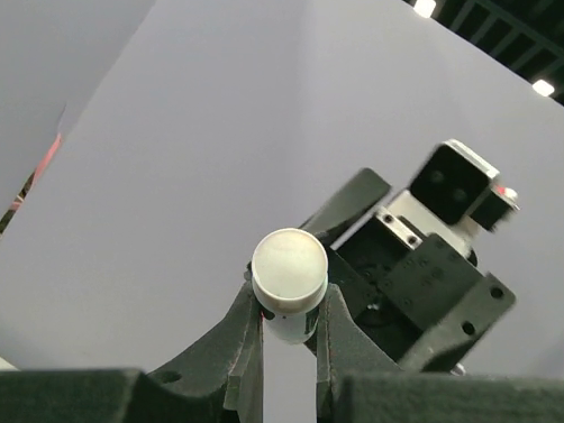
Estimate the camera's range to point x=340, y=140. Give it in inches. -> 31.6
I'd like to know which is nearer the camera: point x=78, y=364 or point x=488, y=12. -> point x=78, y=364
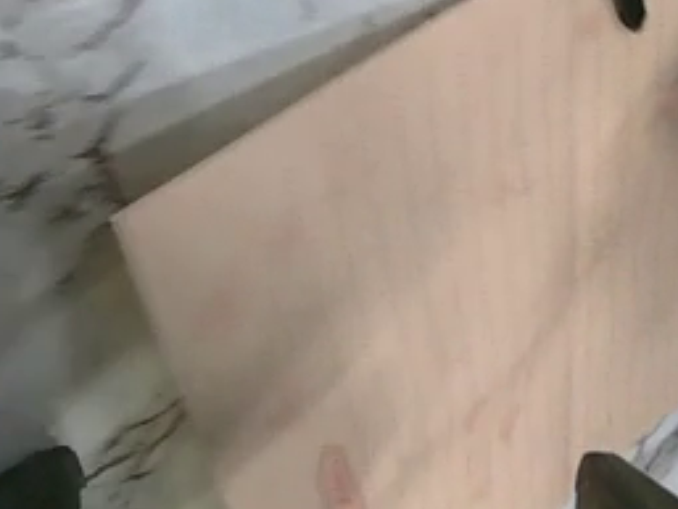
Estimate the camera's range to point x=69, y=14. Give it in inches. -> 5.0
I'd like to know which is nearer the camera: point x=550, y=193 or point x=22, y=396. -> point x=22, y=396
